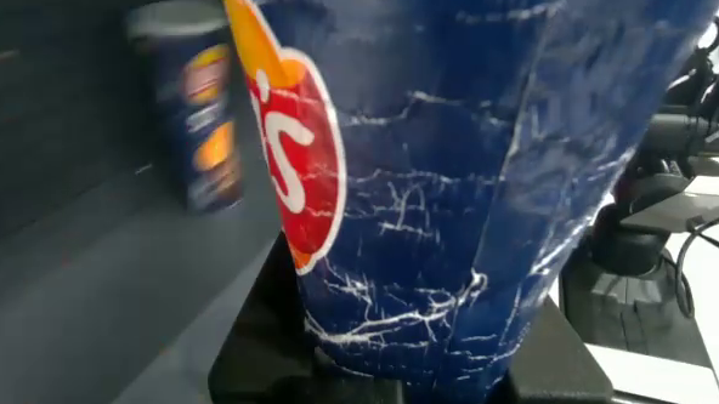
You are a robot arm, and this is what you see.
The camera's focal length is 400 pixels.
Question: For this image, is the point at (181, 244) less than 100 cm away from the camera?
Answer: yes

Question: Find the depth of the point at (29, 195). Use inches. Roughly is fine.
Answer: 13 in

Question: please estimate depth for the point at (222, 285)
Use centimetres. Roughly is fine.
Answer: 37 cm

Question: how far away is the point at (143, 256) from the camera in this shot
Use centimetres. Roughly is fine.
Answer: 39 cm

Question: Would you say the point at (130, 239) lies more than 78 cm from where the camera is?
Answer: no

